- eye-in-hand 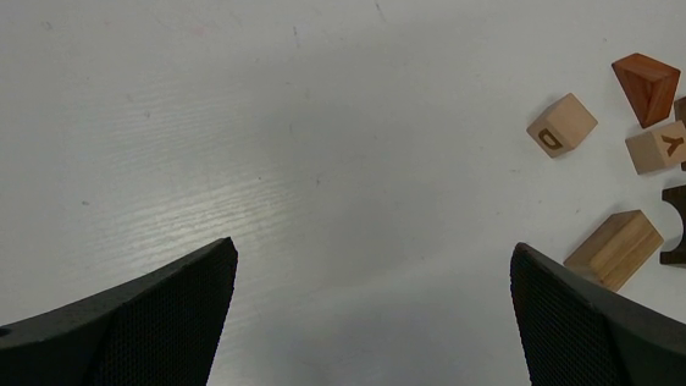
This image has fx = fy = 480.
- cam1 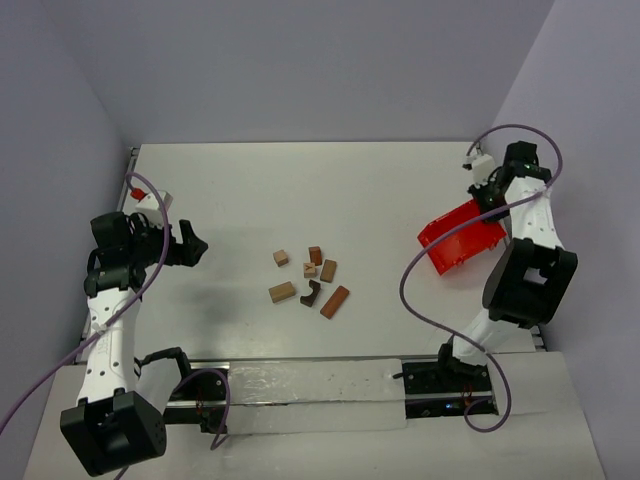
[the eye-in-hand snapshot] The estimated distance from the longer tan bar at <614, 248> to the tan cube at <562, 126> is 9.2 cm.
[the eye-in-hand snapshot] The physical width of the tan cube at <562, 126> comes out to 4.0 cm.
